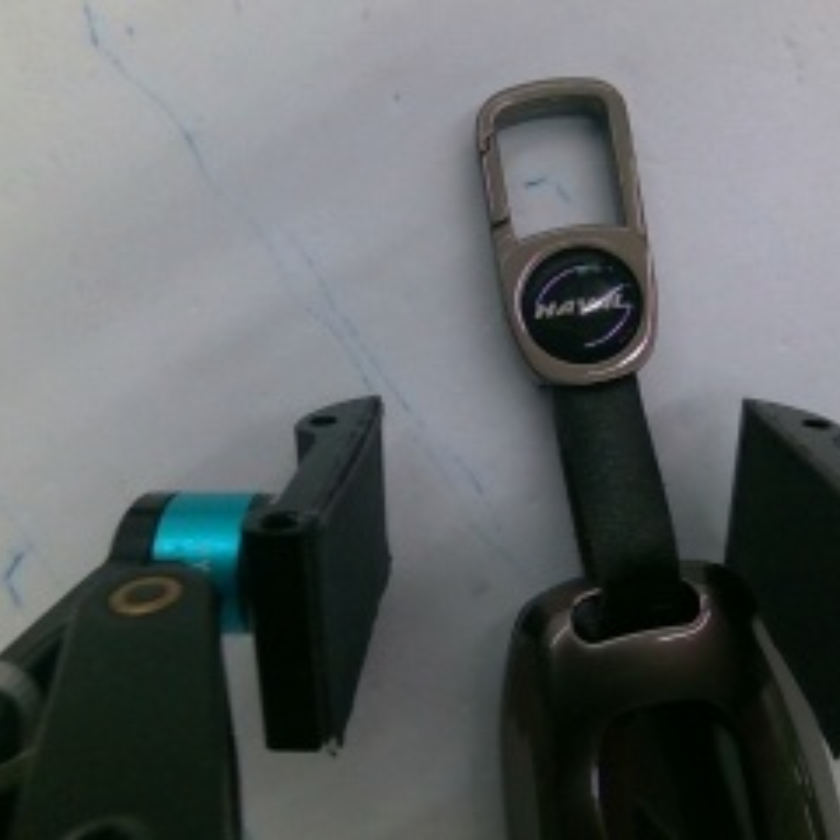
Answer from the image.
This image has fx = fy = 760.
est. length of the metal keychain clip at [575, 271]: 4.1 centimetres
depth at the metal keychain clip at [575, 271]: 9.9 centimetres
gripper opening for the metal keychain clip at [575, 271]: 2.0 centimetres
